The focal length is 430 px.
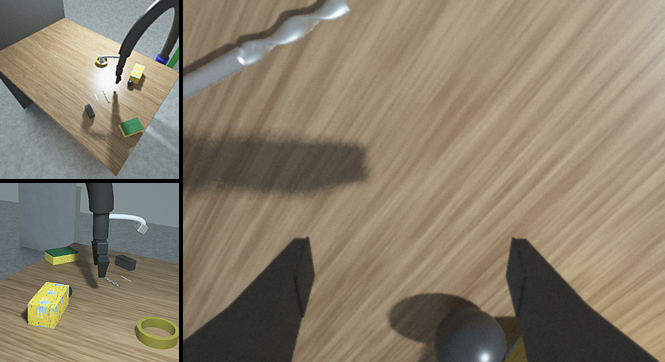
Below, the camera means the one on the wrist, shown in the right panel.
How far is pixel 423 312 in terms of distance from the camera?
0.255 meters

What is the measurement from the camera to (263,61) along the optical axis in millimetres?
194

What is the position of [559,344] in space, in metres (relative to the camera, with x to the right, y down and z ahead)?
(0.033, 0.039, 0.105)

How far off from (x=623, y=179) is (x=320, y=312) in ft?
0.610

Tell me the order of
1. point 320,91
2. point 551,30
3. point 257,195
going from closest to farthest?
1. point 551,30
2. point 320,91
3. point 257,195

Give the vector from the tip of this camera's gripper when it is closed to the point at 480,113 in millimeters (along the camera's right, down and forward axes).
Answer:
(30, -56, 47)

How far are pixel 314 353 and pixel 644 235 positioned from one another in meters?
0.211

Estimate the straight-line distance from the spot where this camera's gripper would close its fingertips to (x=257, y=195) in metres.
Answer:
0.117

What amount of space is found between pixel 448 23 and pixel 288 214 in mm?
128

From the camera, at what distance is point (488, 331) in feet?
0.729

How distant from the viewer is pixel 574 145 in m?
0.197

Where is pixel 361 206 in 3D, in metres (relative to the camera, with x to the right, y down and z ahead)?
(-0.032, 0.013, 0.224)

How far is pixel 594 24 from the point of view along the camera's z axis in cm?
17.3

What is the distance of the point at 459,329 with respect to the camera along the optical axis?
223 mm

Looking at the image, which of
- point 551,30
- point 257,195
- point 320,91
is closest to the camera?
point 551,30

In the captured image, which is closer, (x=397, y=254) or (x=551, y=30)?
(x=551, y=30)

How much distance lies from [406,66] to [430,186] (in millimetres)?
60

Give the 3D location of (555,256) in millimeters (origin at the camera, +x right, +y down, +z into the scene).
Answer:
(69, 40, 227)

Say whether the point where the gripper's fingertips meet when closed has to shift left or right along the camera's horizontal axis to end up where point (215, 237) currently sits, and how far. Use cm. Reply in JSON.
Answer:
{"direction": "left", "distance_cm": 11.3}

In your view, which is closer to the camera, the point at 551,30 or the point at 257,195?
the point at 551,30

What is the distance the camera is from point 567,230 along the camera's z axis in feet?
0.717

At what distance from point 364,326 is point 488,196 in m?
0.118

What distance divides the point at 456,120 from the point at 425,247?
0.073 metres

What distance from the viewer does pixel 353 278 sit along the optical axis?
9.77 inches

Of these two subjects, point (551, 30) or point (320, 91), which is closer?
point (551, 30)

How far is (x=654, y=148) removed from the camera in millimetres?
194
